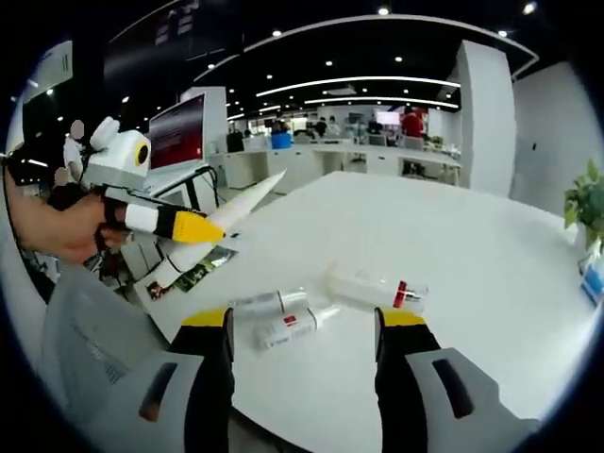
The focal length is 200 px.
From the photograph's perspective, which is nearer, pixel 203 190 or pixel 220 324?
pixel 220 324

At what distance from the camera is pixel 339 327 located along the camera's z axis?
252 millimetres

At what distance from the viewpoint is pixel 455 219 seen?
51.8cm

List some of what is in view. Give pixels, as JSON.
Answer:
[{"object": "table", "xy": [491, 283]}]

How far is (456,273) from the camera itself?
311mm

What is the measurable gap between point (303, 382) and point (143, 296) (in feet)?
1.135

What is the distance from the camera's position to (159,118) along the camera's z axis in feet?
1.774

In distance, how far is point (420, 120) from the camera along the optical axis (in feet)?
10.990

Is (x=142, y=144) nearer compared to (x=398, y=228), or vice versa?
(x=142, y=144)

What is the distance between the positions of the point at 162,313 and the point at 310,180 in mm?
2880

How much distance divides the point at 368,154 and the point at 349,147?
817mm

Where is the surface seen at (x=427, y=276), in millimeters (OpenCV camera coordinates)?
(234, 102, 319)

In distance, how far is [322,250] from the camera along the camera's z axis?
433mm

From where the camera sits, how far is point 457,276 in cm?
30.1

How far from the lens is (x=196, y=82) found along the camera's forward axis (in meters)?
3.304

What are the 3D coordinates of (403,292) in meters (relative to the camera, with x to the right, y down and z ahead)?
(0.144, 0.100, 0.252)

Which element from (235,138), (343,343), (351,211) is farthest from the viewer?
(235,138)

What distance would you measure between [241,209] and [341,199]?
0.575m
